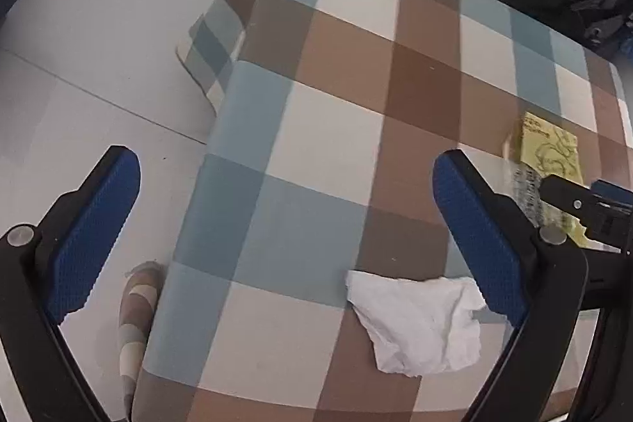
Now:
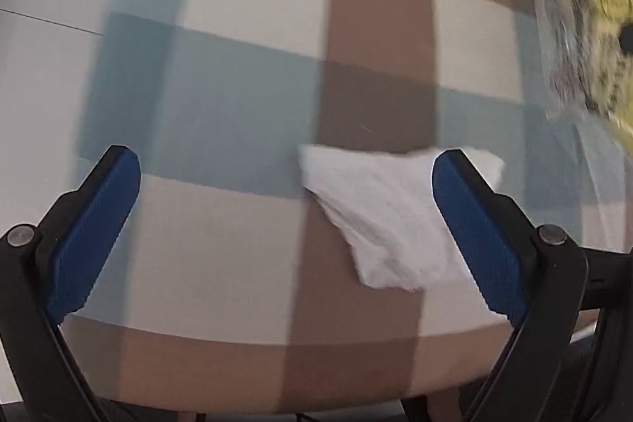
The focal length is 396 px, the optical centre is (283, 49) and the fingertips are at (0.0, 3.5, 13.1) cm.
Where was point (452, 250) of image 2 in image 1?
[445, 349]
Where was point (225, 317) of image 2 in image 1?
[276, 386]
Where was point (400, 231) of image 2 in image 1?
[409, 334]
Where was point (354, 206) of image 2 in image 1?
[379, 315]
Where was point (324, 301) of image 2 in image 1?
[347, 380]
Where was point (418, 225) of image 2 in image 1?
[423, 331]
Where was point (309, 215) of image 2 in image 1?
[346, 319]
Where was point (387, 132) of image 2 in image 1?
[410, 264]
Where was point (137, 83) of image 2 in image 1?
[230, 213]
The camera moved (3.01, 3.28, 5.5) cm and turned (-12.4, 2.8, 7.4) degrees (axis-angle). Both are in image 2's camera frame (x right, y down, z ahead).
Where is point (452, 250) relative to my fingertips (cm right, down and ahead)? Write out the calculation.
Match in image 1: (445, 349)
Lens distortion: too large to triangulate
Depth ≈ 14.6 cm
Right of the camera ≈ 7.5 cm
Down from the camera ≈ 8.9 cm
Offset = (right, down, depth) − fingertips = (7.5, 8.9, 14.6) − (0.0, 3.5, 13.1) = (7.5, 5.4, 1.5) cm
Is that point where the fingertips would close? no
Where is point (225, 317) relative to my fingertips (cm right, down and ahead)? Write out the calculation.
Match in image 1: (276, 386)
Lens distortion: too large to triangulate
Depth ≈ 12.4 cm
Right of the camera ≈ -2.2 cm
Down from the camera ≈ 10.2 cm
Offset = (right, down, depth) − fingertips = (-2.2, 10.2, 12.4) − (0.0, 3.5, 13.1) = (-2.2, 6.7, -0.7) cm
Is that point where the fingertips would close? no
